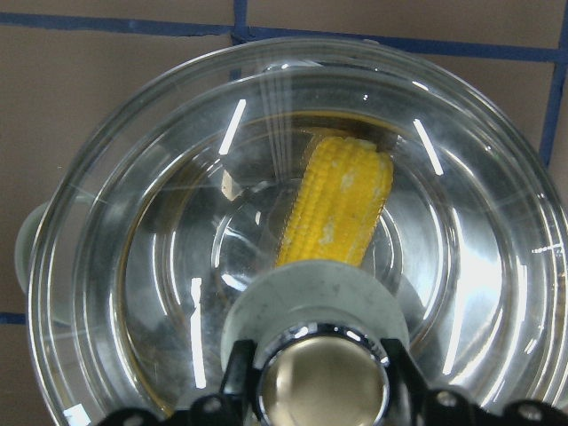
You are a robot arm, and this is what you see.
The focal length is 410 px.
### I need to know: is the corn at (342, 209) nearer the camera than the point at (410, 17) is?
Yes.

